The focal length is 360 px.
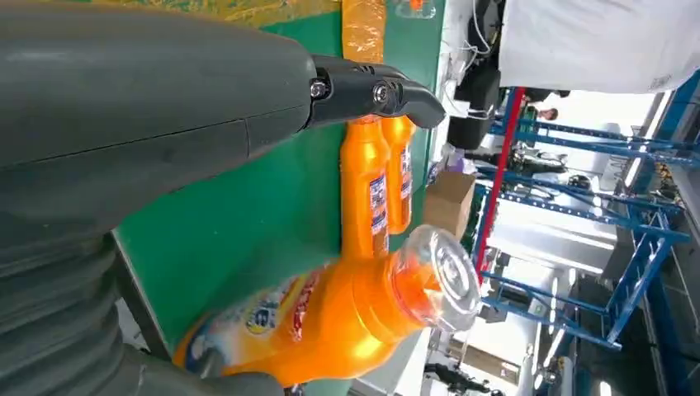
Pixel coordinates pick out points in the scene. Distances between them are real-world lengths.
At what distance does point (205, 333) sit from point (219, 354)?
0.028 metres

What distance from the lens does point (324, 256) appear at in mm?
558

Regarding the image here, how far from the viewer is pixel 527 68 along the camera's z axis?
1.089 meters

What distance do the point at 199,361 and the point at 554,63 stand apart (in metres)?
1.183

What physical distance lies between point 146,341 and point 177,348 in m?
0.031

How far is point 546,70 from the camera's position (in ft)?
3.525

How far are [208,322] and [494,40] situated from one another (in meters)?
1.114

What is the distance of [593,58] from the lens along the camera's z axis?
100.7cm

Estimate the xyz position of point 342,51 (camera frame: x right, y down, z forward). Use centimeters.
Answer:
(-1.7, -19.3, 45.8)

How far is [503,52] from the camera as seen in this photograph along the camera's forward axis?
1.091 m

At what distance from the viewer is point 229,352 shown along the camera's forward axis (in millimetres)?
319

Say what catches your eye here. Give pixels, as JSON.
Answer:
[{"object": "bottle", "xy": [330, 322]}]

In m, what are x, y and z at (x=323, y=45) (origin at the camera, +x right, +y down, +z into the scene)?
(-0.038, -0.185, 0.422)

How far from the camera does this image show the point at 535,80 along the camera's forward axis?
1.101m

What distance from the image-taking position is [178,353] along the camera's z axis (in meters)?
0.330
